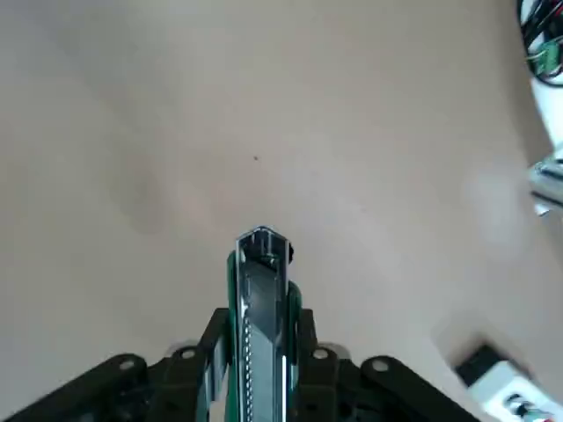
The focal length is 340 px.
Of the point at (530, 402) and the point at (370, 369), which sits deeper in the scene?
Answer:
point at (530, 402)
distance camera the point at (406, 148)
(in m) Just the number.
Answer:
0.381
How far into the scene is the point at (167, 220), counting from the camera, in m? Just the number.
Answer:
0.363
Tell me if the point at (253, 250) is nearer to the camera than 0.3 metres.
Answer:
Yes
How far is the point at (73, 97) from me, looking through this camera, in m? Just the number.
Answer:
0.304
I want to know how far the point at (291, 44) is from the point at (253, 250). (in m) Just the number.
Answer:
0.250
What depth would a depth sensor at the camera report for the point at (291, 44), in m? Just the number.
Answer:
0.319
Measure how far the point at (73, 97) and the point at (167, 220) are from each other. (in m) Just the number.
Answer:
0.142
